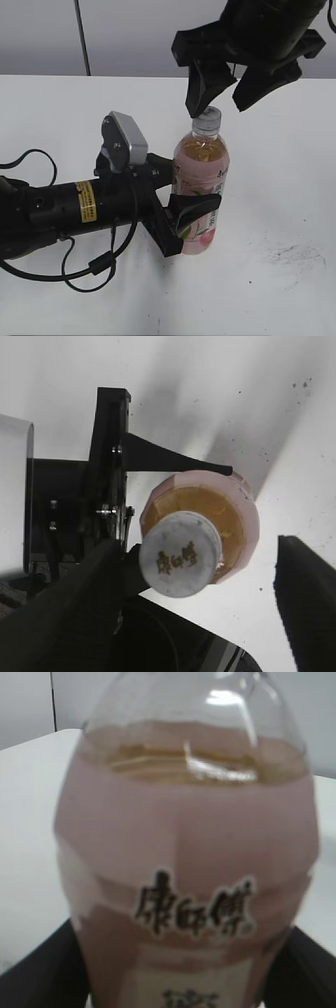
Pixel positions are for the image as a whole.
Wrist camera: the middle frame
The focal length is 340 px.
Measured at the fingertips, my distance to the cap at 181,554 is 0.7 cm.
